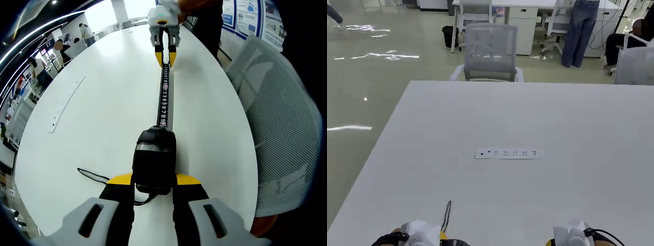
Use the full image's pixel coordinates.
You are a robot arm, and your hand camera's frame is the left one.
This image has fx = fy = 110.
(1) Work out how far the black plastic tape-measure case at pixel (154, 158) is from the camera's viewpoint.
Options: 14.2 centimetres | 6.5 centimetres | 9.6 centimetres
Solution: 9.6 centimetres
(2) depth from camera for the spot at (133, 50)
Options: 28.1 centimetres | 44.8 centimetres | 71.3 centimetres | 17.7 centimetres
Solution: 44.8 centimetres
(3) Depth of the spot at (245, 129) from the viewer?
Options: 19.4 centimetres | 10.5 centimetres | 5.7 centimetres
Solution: 19.4 centimetres
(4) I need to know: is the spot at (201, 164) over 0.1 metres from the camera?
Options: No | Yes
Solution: Yes
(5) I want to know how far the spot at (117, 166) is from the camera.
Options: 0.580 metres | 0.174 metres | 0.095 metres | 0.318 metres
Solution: 0.174 metres
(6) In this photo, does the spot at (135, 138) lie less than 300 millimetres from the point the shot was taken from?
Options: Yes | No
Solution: Yes
